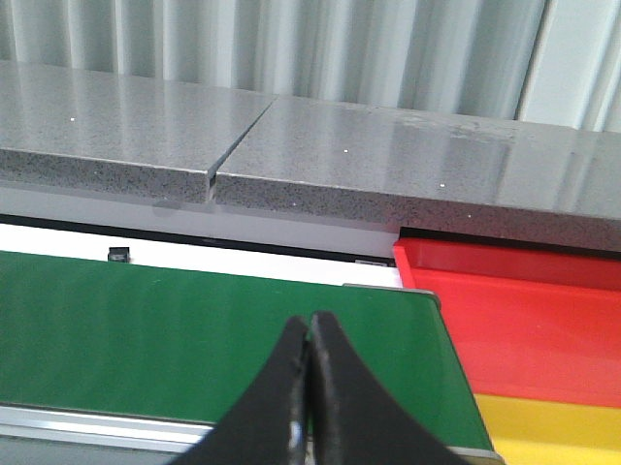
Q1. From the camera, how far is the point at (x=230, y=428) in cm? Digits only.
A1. 6.9

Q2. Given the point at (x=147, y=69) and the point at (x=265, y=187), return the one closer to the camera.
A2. point at (x=265, y=187)

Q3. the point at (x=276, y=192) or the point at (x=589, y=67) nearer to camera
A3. point at (x=276, y=192)

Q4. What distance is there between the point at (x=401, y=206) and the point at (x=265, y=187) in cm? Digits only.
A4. 15.2

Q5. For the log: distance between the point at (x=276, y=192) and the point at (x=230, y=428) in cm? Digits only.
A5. 46.7

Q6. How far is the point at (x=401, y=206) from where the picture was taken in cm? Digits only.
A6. 52.7

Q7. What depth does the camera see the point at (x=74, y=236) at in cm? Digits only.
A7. 56.0

